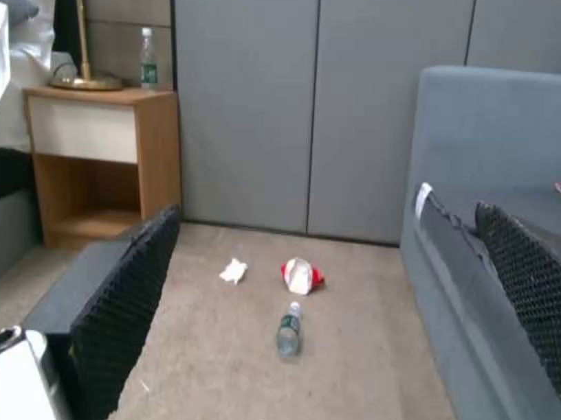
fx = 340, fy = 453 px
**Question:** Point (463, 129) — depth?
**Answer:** 101.6 cm

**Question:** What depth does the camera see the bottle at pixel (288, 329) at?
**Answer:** 82.9 cm

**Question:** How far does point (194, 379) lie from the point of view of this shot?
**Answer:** 73.8 cm

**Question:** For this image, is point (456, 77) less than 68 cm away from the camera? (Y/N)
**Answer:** N

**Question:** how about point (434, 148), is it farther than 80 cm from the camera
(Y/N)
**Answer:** Y

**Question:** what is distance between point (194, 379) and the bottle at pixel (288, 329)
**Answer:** 23.4 cm

